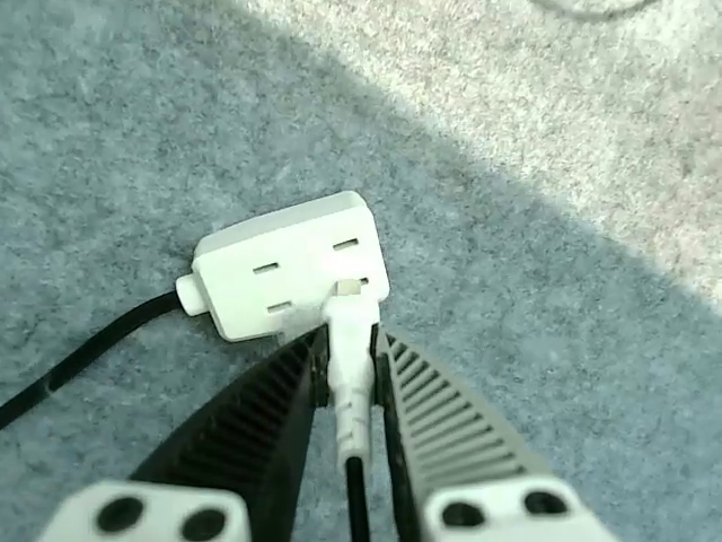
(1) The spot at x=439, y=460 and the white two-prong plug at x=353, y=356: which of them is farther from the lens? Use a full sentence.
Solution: Between the spot at x=439, y=460 and the white two-prong plug at x=353, y=356, the one lying at greater depth is the white two-prong plug at x=353, y=356.
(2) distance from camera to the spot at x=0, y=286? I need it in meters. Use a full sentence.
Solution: The range from the camera to the spot at x=0, y=286 is 0.138 m.
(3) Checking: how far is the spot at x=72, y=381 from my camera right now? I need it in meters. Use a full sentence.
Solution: In this image, the depth of the spot at x=72, y=381 is roughly 0.150 m.
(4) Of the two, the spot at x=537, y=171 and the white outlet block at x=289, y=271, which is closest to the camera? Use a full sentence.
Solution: In the comparison between the spot at x=537, y=171 and the white outlet block at x=289, y=271, the closer to the camera is the white outlet block at x=289, y=271.
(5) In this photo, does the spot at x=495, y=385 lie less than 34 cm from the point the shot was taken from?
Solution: yes
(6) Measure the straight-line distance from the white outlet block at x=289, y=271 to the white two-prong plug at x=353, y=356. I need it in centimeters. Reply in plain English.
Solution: Straight-line distance, the white outlet block at x=289, y=271 to the white two-prong plug at x=353, y=356: 2.9 cm.
